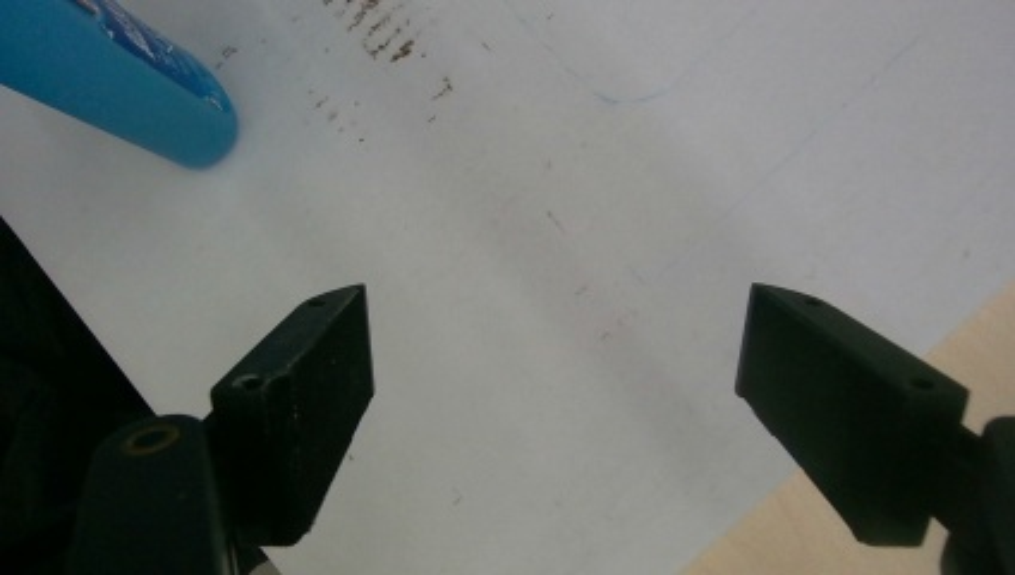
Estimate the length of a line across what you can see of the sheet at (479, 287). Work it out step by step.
Physical size: about 51.2 cm
Endpoints: (61, 287), (997, 287)
Size in the image = 997 - 61 = 936 px
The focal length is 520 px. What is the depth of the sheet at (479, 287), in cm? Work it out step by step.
Depth = focal length * physical size / size in the image = 520 * 51.2 / 936 = 28.4 cm
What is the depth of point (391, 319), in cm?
28.5
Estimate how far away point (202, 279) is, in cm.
29.3
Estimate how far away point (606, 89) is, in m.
0.29
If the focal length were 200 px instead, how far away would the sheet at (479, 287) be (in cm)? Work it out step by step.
Depth = focal length * physical size / size in the image = 200 * 51.2 / 936 = 10.9 cm
